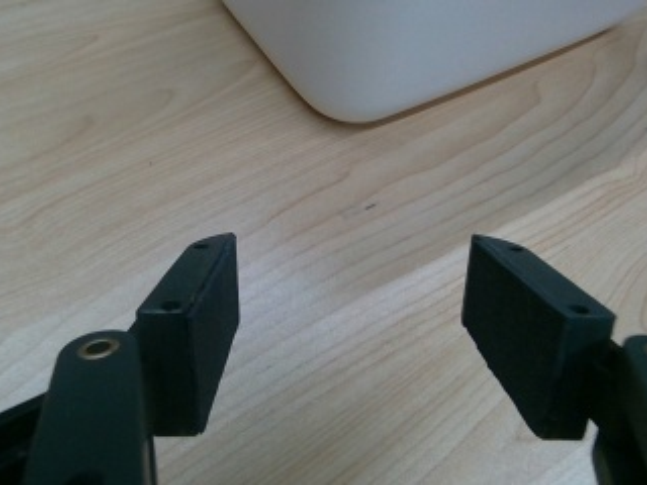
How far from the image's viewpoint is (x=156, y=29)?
25.1cm

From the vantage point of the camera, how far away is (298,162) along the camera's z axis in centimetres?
21.1

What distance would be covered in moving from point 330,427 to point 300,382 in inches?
0.73

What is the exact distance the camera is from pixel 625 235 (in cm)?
20.7

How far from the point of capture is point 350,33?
6.73 inches

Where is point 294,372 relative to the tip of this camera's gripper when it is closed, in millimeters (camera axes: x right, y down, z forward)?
(-17, 41, 48)

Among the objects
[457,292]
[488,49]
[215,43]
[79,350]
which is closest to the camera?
[79,350]

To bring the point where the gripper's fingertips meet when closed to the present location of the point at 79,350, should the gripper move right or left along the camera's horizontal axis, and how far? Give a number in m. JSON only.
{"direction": "left", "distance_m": 0.043}

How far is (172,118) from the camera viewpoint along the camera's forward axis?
0.22 metres

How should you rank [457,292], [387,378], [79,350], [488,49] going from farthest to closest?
[488,49]
[457,292]
[387,378]
[79,350]

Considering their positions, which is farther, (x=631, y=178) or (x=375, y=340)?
(x=631, y=178)

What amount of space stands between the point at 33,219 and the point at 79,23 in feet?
0.45

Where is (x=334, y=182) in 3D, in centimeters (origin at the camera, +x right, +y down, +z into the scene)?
(0.5, -2.8, 20.7)

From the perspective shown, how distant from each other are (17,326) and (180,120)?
0.12 m

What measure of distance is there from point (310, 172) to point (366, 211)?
33 mm

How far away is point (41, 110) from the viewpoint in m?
0.21

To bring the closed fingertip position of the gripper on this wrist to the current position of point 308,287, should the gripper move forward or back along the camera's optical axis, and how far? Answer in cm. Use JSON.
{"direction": "forward", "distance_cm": 6.5}

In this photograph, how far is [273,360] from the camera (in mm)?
162

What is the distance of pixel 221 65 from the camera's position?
0.788ft

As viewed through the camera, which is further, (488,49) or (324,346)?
(488,49)

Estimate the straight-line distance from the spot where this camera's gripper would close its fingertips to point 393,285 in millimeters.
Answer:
74

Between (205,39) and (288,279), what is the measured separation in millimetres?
161

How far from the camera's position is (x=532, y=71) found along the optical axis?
26.4 cm

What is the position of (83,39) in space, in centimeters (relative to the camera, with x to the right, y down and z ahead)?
(-13.6, -11.5, 24.1)

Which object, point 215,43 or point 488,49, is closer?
point 488,49

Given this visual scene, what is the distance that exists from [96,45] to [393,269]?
0.21 m

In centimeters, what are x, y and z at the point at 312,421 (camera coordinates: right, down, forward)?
(-0.4, 6.2, 15.2)
